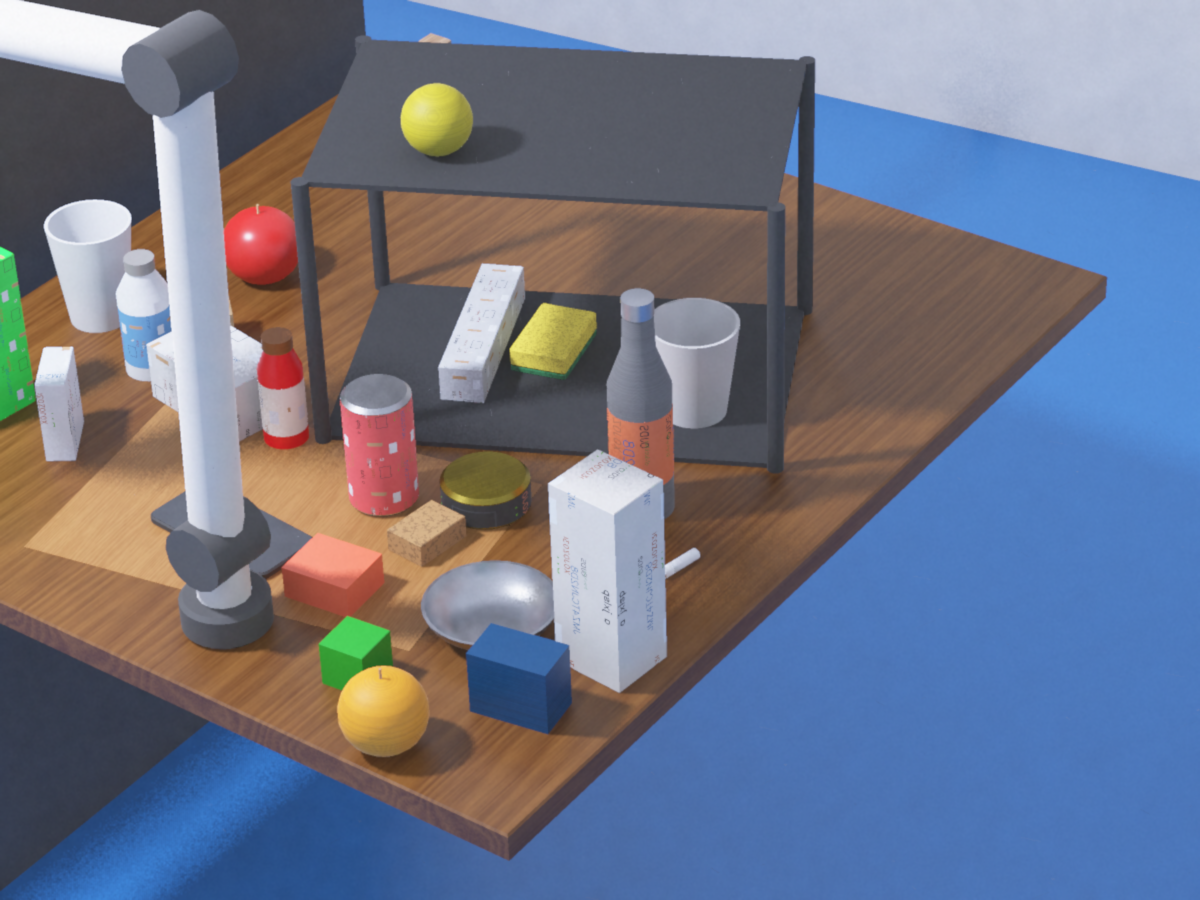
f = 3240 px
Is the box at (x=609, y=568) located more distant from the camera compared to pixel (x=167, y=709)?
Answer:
No
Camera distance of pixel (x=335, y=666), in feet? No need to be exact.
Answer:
The distance between the lens and pixel (x=335, y=666) is 9 ft.
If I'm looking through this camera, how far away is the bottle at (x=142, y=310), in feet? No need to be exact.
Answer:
The bottle at (x=142, y=310) has a depth from the camera of 10 ft.
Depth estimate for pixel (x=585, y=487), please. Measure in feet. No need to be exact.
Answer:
In camera coordinates, pixel (x=585, y=487) has a depth of 9 ft.
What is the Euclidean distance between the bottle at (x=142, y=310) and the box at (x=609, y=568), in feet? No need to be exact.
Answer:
As the crow flies, the bottle at (x=142, y=310) to the box at (x=609, y=568) is 2 ft.
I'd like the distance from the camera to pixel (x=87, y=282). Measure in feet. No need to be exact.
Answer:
The camera sees pixel (x=87, y=282) at a depth of 11 ft.
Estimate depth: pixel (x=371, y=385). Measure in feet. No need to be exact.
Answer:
From the lens, pixel (x=371, y=385) is about 10 ft away.
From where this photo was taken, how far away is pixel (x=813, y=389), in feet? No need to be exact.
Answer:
The camera is separated from pixel (x=813, y=389) by 10 ft.
